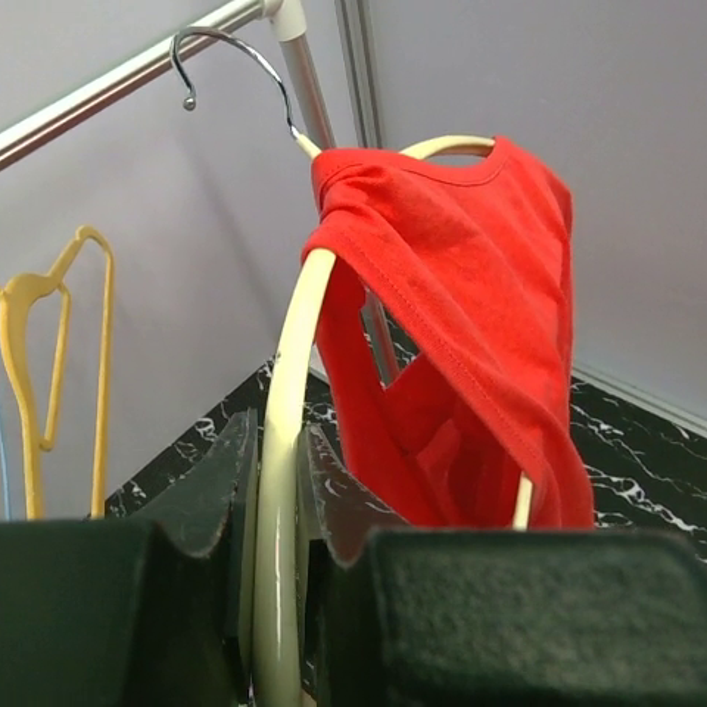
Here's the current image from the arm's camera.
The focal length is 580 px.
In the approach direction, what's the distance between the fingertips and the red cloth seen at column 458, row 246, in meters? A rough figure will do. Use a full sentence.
The approach depth from the fingertips to the red cloth seen at column 458, row 246 is about 0.07 meters.
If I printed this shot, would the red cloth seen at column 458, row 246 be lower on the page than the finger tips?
No.
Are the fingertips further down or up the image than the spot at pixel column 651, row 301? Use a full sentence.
The fingertips are further down in the image.
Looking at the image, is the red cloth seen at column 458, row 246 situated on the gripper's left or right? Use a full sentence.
To bring the tool in line with the red cloth seen at column 458, row 246, nudge it right.
